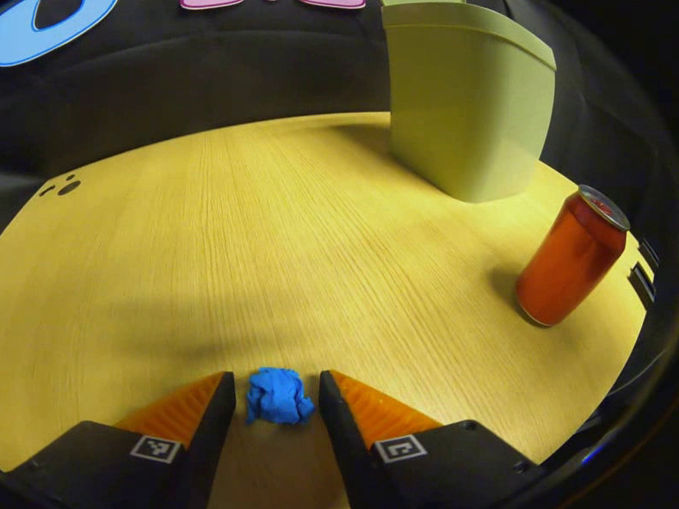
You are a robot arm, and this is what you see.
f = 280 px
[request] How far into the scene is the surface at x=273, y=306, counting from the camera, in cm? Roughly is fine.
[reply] 18 centimeters.
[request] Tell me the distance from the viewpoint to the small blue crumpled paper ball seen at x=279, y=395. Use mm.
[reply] 119 millimeters.
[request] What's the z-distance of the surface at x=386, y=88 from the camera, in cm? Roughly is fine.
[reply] 48 centimeters.
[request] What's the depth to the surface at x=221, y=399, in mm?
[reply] 101 millimeters.
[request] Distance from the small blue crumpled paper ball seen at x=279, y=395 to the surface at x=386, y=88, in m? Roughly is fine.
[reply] 0.61 meters.
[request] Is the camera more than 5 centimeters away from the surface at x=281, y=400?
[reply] Yes.
